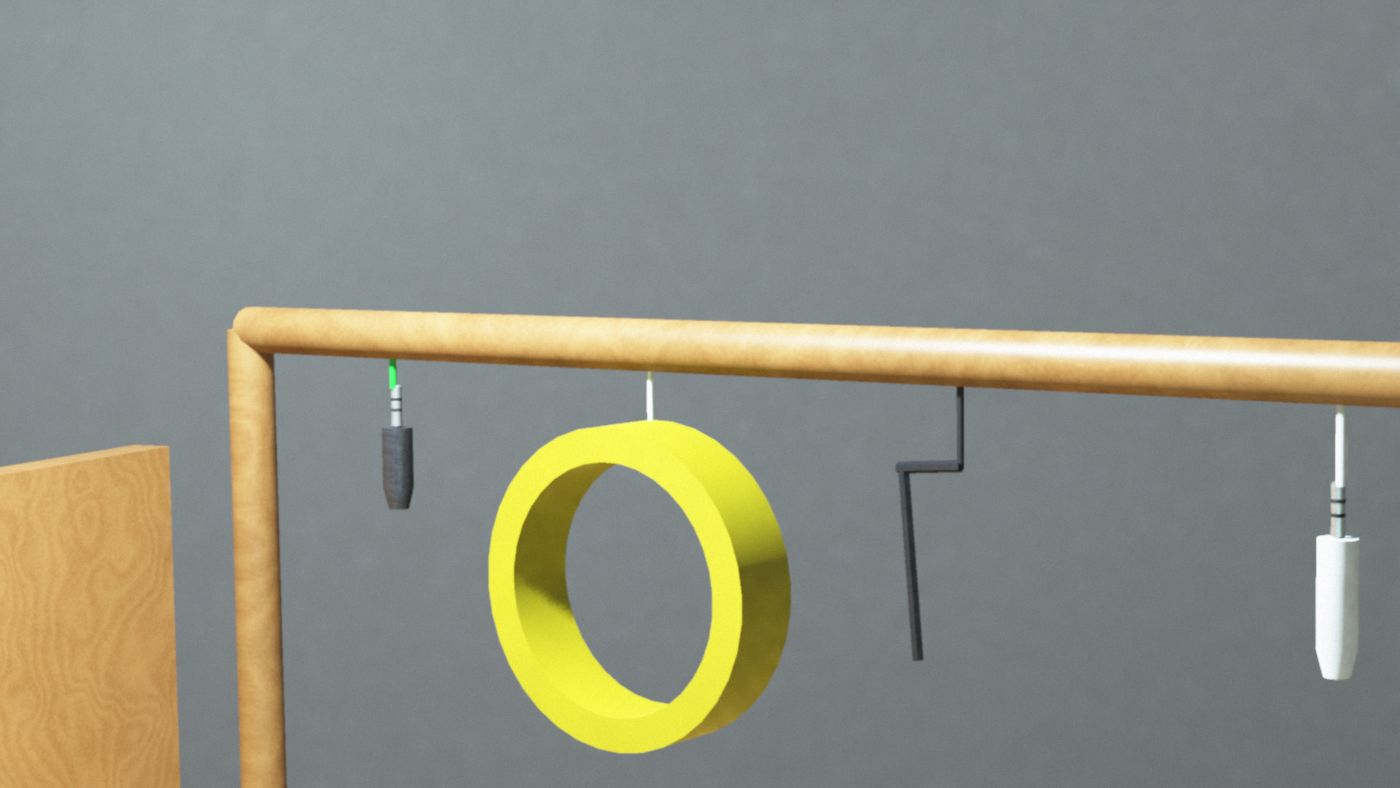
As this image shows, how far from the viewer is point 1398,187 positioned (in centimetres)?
391.9

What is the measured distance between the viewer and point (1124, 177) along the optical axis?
384.5 centimetres

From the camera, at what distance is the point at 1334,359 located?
589 millimetres

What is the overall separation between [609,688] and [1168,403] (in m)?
3.24

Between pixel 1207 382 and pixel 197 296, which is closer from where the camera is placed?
pixel 1207 382

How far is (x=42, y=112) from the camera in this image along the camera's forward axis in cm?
357.8

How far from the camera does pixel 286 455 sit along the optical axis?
3.67m

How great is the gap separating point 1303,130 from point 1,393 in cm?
204.8

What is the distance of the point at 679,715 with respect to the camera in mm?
706

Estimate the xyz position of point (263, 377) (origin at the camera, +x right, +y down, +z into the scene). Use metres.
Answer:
(-0.150, -0.006, 0.841)

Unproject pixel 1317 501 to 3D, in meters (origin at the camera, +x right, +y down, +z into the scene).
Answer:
(0.994, 0.173, 3.941)

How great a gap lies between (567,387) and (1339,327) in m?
1.25

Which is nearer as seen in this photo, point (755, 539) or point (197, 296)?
point (755, 539)

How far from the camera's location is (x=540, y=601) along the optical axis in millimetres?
751

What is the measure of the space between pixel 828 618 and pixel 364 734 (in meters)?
0.74

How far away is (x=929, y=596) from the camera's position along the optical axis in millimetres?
3852

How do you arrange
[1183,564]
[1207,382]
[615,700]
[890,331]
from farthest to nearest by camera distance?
[1183,564]
[615,700]
[890,331]
[1207,382]

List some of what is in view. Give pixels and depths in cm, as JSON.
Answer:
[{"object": "hex key", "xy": [909, 541], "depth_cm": 67.8}]
